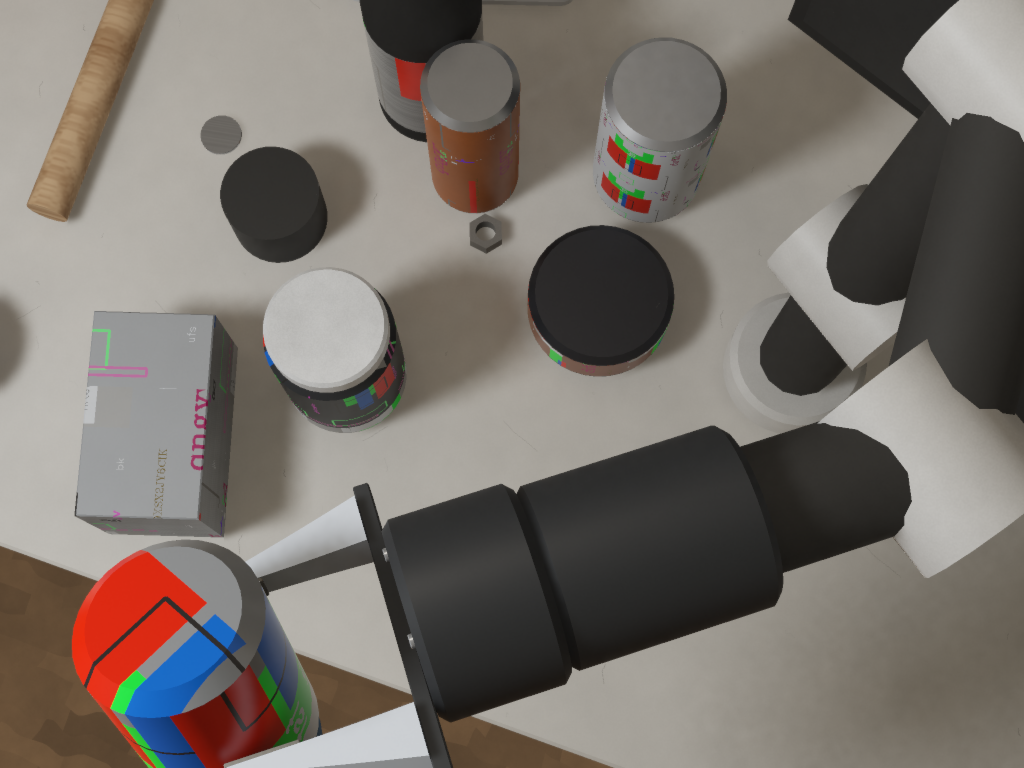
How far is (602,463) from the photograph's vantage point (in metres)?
0.516

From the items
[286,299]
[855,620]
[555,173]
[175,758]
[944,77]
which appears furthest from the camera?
[555,173]

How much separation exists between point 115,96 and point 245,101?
7.9 centimetres

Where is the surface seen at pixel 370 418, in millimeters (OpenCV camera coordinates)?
(-81, 20, 860)

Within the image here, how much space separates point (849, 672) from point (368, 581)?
279mm

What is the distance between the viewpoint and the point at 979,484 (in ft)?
1.642

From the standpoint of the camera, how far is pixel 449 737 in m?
1.720

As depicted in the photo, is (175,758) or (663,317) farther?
(663,317)

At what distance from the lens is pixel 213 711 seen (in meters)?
0.460

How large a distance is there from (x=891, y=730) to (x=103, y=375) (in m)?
0.480

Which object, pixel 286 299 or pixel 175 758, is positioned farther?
pixel 286 299

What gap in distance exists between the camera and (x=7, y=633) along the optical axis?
1.746 m

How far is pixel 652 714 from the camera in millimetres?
850

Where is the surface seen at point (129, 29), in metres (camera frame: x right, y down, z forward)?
(-0.234, -0.217, 0.922)

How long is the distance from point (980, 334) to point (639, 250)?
0.381 metres

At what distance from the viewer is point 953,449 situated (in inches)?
19.81

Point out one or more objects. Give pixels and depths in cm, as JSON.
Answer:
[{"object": "jar", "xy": [191, 658], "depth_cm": 45.7}]

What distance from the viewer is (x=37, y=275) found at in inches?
35.74
